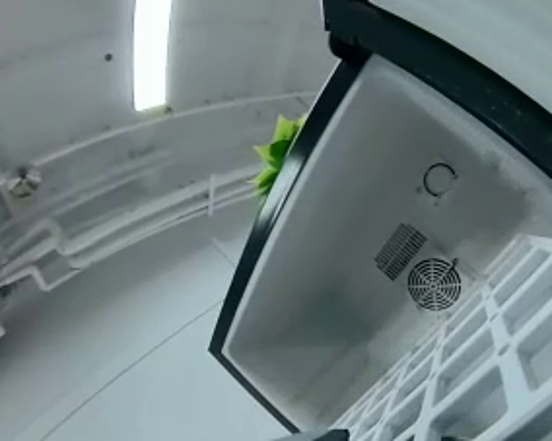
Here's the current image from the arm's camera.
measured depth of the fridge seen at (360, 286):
47.0 centimeters
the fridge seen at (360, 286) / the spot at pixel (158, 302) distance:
230.4 centimeters
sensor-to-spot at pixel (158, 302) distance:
242.4 centimeters
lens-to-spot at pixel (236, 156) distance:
314.0 centimeters
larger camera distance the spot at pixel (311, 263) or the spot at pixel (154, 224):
The spot at pixel (154, 224)
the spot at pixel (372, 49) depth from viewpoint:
16.9 centimeters
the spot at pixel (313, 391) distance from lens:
36.6 centimeters
